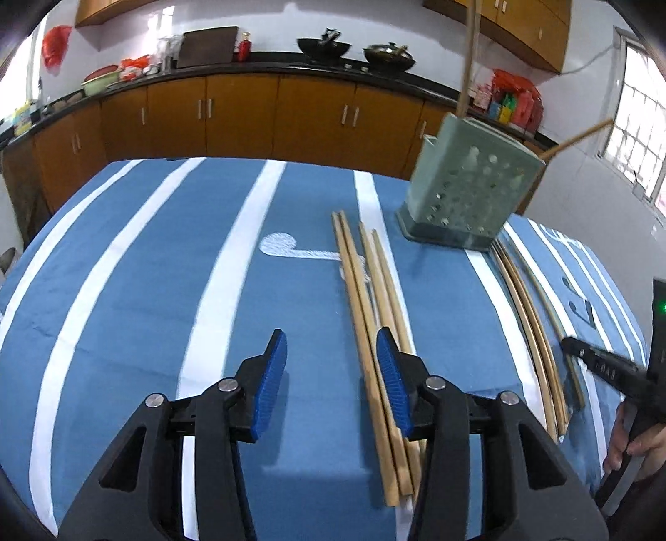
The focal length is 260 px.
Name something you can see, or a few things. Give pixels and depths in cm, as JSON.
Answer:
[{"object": "pale green perforated utensil holder", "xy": [466, 196], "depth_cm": 23.2}, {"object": "blue striped tablecloth", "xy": [167, 258], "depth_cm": 19.4}, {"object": "black counter", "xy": [250, 67], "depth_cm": 90.7}]

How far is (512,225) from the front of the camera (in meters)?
0.380

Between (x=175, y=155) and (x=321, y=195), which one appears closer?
(x=321, y=195)

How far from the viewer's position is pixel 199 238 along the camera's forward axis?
21.9cm

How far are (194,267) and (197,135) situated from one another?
132.6cm

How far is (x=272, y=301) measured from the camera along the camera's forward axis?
186 millimetres

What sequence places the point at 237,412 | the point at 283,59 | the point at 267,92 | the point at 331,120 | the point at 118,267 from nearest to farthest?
the point at 237,412 → the point at 118,267 → the point at 267,92 → the point at 331,120 → the point at 283,59

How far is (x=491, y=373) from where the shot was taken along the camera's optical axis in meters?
0.168

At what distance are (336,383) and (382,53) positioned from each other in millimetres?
1585

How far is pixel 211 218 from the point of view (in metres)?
0.242

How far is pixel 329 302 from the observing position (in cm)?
19.5

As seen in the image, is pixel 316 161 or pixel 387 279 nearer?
pixel 387 279

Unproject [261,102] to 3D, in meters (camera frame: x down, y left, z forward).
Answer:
(-0.836, 0.353, 1.050)

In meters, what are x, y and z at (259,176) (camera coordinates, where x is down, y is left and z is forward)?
(-0.125, 0.098, 0.317)

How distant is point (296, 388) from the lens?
0.143 metres

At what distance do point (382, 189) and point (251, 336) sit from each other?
0.273m

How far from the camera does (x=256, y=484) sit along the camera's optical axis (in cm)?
9.7

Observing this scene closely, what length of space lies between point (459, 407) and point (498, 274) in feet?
0.854
